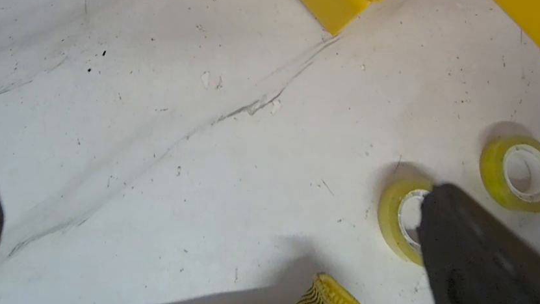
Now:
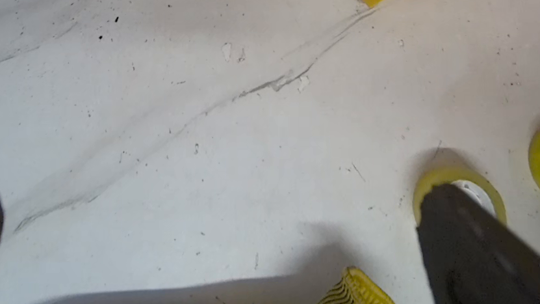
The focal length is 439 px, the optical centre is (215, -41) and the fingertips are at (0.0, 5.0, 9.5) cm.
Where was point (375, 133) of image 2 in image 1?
[341, 151]
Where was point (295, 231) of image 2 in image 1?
[271, 245]
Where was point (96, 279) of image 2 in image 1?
[86, 299]
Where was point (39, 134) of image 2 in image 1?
[32, 162]
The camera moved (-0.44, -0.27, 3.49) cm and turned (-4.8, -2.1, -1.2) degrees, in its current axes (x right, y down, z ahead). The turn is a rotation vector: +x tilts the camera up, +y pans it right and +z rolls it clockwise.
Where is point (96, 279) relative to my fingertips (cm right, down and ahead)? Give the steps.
In image 1: (86, 299)
Lens distortion: small
Without the rotation = (86, 299) rotated by (4.8, 2.1, 1.2) degrees = (104, 238)
Shift in y = 238 - 279 = -41 px
Pixels from centre = 238 - (-41) = 279 px
Depth = (focal length * move down - pixels from centre * move ahead) / shift = (439 * (-0.27) - 279 * 3.49) / (-41) = (-118.53 - 973.71) / (-41) = -1092.24 / (-41) = 26.6 cm
Right of the camera ≈ -7.2 cm
Down from the camera ≈ 18.1 cm
Offset = (right, down, depth) - fingertips = (-7.2, 18.1, 26.6) - (0.0, 5.0, 9.5) = (-7.2, 13.1, 17.1) cm
Would the fingertips close on that exact spot? no
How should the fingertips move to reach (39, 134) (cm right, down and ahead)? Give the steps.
In image 1: (32, 162)
Lens distortion: small, but non-square pixels can throw off triangulation
Depth ≈ 28.1 cm
Right of the camera ≈ -11.3 cm
Down from the camera ≈ 10.5 cm
Offset = (right, down, depth) - fingertips = (-11.3, 10.5, 28.1) - (0.0, 5.0, 9.5) = (-11.3, 5.5, 18.6) cm
Would the fingertips close on that exact spot? no
